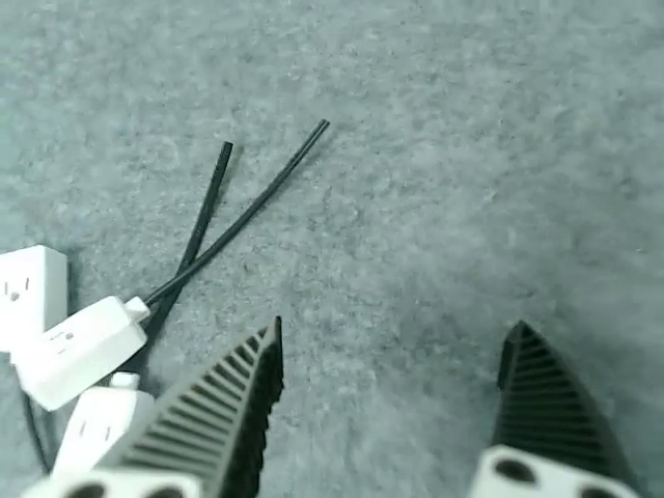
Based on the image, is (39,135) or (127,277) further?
(39,135)

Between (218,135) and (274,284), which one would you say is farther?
(218,135)

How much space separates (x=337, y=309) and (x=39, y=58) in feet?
0.75

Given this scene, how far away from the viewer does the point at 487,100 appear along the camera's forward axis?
215 mm

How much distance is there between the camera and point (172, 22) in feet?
0.85

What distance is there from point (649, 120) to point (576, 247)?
0.217 feet

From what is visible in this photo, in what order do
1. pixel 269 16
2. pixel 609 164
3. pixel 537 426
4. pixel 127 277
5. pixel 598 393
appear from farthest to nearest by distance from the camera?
pixel 269 16 > pixel 127 277 > pixel 609 164 > pixel 598 393 > pixel 537 426

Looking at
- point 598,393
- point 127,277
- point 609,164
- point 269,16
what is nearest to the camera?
point 598,393

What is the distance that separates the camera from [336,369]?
19.1 cm

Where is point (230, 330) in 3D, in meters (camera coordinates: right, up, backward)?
(-0.043, -0.035, -0.203)

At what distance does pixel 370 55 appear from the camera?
9.15 inches

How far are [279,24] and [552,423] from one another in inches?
9.09

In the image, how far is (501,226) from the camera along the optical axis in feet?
0.65

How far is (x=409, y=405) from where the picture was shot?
0.18m

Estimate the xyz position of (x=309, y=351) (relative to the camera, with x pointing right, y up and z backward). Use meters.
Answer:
(-0.008, -0.042, -0.195)

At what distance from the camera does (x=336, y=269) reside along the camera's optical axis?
0.20 m

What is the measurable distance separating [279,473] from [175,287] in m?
0.09

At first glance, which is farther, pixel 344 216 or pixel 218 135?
pixel 218 135

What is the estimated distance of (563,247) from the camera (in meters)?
0.19

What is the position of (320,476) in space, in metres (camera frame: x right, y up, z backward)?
(-0.004, -0.087, -0.180)

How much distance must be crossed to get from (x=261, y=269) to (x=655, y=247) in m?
0.16

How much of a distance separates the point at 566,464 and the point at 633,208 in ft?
0.50

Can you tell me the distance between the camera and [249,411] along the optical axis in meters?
0.09
